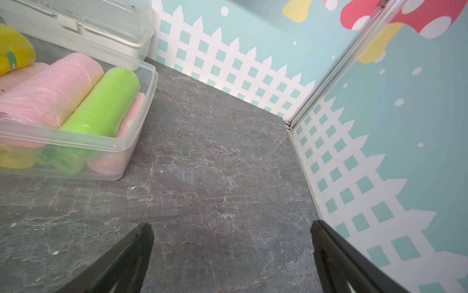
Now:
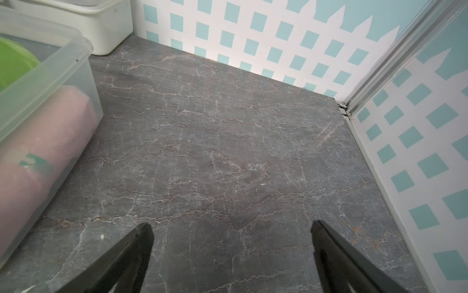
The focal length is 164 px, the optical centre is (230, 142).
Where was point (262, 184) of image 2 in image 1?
[238, 158]
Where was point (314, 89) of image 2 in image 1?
[270, 111]
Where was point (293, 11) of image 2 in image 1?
[258, 62]
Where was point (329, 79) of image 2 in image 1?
[279, 105]
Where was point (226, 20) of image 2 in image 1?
[216, 59]
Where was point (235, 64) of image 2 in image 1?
[219, 87]
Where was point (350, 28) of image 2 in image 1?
[290, 77]
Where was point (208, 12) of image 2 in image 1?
[205, 52]
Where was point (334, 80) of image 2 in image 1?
[282, 106]
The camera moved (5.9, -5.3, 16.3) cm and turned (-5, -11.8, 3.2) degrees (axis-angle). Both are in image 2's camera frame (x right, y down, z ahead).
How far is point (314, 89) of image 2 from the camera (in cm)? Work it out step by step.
In image 1: (270, 111)
Lens distortion: small
With the camera's turn undone = (270, 111) rotated by (5, 11.8, -3.2) degrees = (307, 89)
Disparity in x = 307 - 314 = -7 px, too small to triangulate
Depth ≈ 45.4 cm
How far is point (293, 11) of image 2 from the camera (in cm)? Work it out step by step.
In image 1: (258, 62)
Lens distortion: small, but non-square pixels can throw off triangulation
Depth ≈ 35.2 cm
